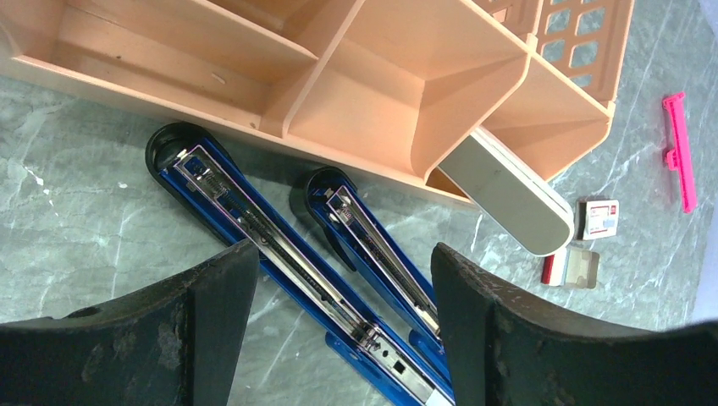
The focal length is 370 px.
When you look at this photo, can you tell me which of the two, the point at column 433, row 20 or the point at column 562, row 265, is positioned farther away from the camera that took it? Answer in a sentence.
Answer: Comparing the point at column 562, row 265 and the point at column 433, row 20, the more distant object is the point at column 562, row 265.
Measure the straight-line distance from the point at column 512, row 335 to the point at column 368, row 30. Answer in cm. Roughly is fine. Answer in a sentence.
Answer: In the real scene, the point at column 512, row 335 and the point at column 368, row 30 are separated by 14 cm, point to point.
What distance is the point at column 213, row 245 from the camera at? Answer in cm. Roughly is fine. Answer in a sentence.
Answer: The point at column 213, row 245 is at a depth of 17 cm.
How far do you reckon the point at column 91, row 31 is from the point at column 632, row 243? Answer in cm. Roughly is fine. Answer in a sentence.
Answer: distance from the point at column 91, row 31 to the point at column 632, row 243 is roughly 55 cm
